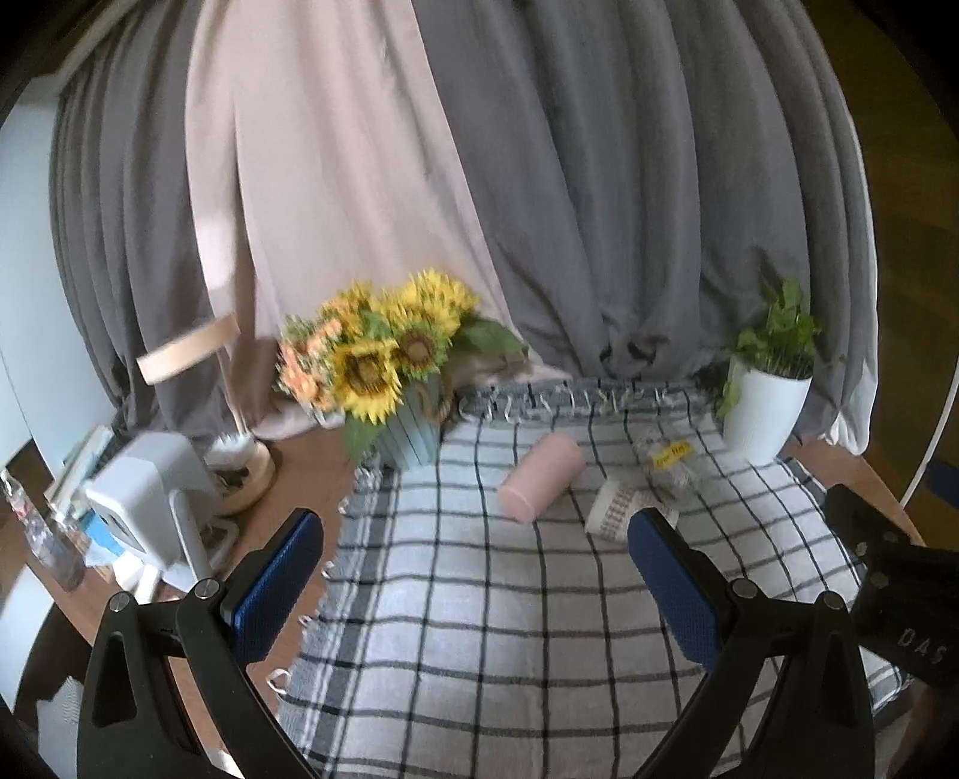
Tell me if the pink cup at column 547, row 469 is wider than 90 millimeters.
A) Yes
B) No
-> B
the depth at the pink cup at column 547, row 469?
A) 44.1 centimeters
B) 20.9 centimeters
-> A
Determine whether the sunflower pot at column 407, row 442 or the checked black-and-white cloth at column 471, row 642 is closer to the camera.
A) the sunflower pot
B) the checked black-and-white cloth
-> B
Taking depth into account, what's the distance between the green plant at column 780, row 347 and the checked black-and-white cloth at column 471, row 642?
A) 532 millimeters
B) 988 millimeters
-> A
